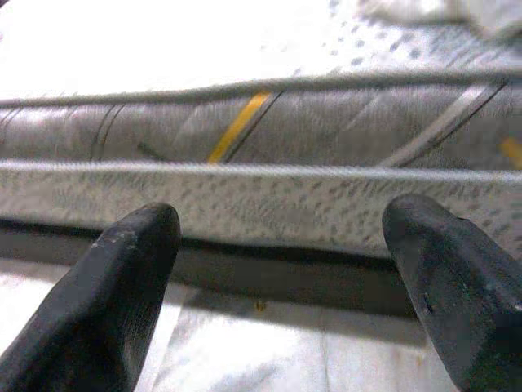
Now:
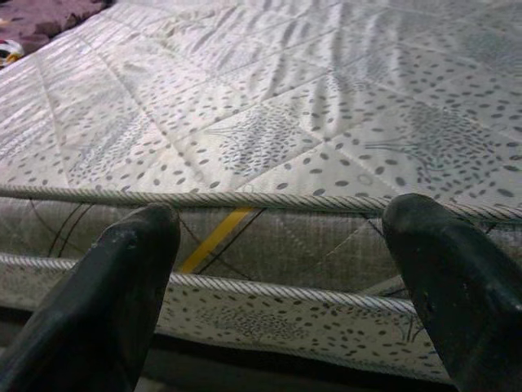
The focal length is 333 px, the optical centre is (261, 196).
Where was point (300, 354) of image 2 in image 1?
[320, 245]
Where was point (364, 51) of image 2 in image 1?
out of view
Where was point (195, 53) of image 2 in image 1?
out of view
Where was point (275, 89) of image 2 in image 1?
out of view
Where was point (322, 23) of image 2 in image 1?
out of view
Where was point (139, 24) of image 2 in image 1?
out of view
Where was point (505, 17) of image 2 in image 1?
out of view
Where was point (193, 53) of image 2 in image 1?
out of view
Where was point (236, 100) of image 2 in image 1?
out of view
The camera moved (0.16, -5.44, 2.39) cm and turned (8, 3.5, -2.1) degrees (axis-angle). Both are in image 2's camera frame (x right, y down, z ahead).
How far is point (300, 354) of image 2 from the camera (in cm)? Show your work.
In image 1: (320, 245)
Lens distortion: small
Corrected for the turn = (320, 245) rotated by (-8, -3.5, 2.1) degrees = (298, 295)
Shift in y = 295 - 354 = -59 px
Pixels from centre = 295 - 196 = 99 px
Depth = (focal length * move down - pixels from centre * move ahead) / shift = (333 * (-5.44) - 99 * 2.39) / (-59) = (-1811.52 - 236.61) / (-59) = -2048.13 / (-59) = 34.7 cm
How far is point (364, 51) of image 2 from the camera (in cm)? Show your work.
In image 1: out of view, so can't triangulate
Depth ≈ 40.3 cm
